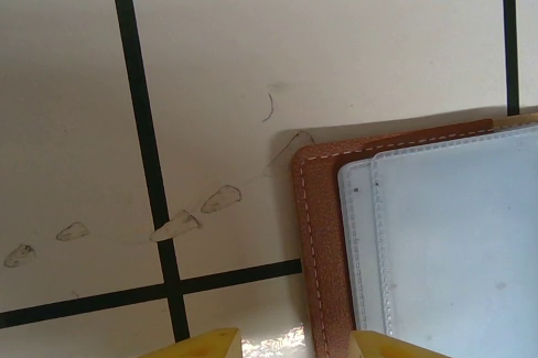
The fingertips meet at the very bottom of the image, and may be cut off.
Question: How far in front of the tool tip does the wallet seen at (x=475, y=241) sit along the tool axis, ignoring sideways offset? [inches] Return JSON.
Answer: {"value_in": 1.3}

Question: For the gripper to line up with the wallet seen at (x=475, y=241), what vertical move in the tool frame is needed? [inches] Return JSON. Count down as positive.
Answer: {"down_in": -0.3}

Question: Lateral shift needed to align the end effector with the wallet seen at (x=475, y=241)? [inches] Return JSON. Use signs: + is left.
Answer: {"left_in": -2.0}

